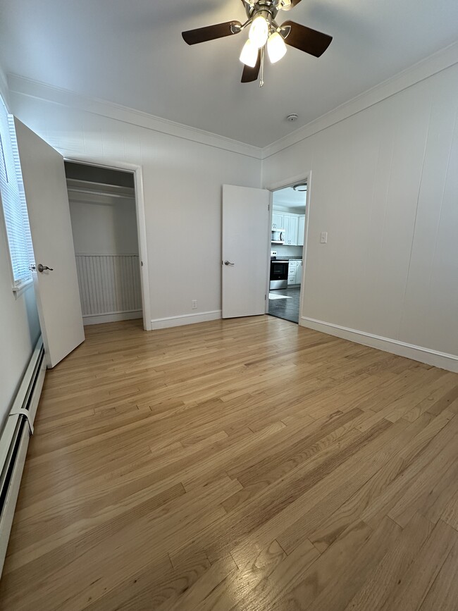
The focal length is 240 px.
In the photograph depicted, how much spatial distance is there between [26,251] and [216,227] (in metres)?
2.23

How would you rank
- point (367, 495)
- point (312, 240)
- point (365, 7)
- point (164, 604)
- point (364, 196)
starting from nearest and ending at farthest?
point (164, 604), point (367, 495), point (365, 7), point (364, 196), point (312, 240)

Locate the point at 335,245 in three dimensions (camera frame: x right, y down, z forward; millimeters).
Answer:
(1278, -717, 2844)

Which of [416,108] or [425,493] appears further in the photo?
[416,108]

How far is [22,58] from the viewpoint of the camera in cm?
196

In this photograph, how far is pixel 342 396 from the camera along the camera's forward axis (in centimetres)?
169

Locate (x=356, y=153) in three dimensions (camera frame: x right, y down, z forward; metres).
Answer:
(1.35, -1.61, 2.53)

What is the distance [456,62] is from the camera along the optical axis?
1.82 m

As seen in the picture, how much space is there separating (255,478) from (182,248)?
9.17 ft

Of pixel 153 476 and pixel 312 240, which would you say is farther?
pixel 312 240

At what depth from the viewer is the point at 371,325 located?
2.56m

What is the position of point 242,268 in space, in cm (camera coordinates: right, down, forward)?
(21, -58, 370)

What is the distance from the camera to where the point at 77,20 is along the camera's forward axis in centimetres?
162

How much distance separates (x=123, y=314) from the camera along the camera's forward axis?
3707 millimetres

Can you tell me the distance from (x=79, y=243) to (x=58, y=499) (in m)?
3.16

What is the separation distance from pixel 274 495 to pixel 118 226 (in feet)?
12.1

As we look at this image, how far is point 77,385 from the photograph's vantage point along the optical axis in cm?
183

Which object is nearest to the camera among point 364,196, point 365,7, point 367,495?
point 367,495

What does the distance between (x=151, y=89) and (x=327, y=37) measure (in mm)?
1685

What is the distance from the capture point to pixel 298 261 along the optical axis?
6.99m

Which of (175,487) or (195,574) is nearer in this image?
(195,574)

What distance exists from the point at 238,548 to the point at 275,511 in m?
0.20

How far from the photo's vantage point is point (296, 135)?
3.11 m
